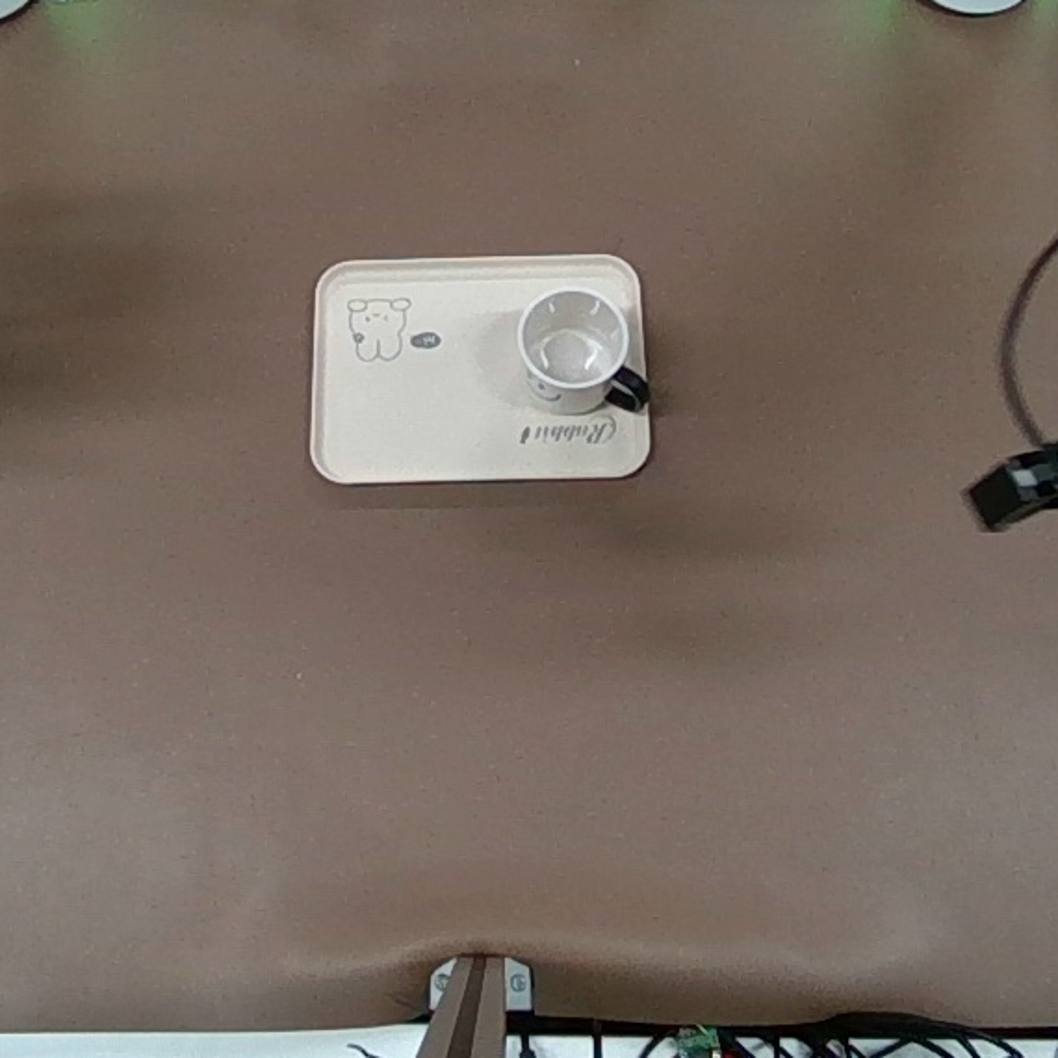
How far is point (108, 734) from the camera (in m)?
1.032
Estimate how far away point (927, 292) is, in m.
1.163
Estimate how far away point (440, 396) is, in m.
1.129
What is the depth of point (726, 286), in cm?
116.0
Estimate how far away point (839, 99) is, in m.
1.235
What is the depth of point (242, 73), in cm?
125.9
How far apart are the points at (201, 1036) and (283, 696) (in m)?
0.262
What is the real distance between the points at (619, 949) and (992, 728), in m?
0.359
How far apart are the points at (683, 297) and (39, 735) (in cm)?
69.2
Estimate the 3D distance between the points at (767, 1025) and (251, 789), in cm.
44.5
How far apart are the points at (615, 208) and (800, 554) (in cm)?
37.3
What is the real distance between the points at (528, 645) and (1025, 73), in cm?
76.5
